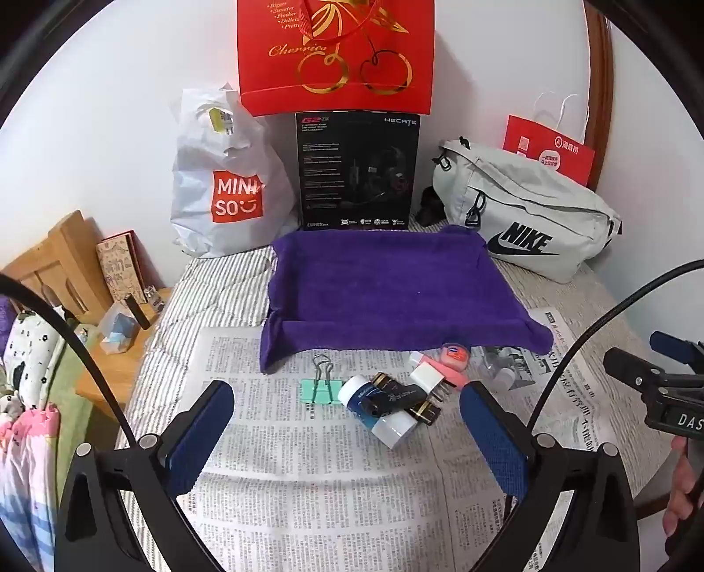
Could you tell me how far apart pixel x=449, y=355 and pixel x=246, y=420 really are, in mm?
Straight line: 232 millimetres.
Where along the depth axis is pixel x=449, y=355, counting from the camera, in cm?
Pixel x=449, y=355 sits about 29 centimetres away.
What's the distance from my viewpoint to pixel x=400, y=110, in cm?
Around 35 centimetres.
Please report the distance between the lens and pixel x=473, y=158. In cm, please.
Pixel x=473, y=158 sits about 37 centimetres away.
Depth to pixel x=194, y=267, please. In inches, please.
That's 17 inches.
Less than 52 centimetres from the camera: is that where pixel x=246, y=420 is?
yes
